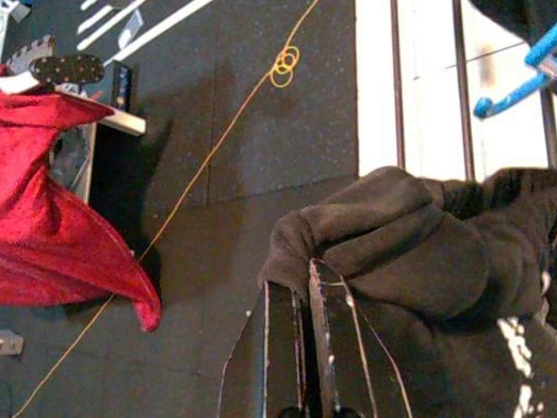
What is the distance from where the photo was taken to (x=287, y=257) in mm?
98

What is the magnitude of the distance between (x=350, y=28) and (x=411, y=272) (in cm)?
99.2

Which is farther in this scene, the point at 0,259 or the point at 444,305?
the point at 0,259

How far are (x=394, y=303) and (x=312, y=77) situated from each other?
38.89 inches

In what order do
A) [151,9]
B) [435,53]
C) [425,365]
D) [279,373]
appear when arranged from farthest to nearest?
[151,9], [435,53], [425,365], [279,373]

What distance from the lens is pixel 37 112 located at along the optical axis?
102.3cm

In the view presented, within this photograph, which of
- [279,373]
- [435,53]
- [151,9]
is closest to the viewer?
[279,373]

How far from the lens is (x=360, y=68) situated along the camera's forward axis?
97.0cm

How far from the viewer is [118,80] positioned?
4.977 feet

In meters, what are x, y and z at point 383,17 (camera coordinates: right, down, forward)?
(0.229, -0.415, 0.960)

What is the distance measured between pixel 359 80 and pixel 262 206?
0.364 meters

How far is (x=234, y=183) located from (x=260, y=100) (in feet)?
0.742

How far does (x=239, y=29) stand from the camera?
123.9 centimetres

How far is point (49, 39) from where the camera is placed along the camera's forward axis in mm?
1111

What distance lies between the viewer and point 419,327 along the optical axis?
4.69 inches

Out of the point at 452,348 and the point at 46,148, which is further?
the point at 46,148

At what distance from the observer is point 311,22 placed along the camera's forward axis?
1.079 metres

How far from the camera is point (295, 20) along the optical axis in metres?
1.110

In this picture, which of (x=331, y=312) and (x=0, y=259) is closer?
(x=331, y=312)

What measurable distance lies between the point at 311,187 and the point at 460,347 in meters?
0.864

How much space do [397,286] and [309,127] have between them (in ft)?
3.053

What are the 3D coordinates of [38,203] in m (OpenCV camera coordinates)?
(-0.558, -0.013, 0.986)

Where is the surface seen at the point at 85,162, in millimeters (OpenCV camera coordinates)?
(-563, -135, 1247)
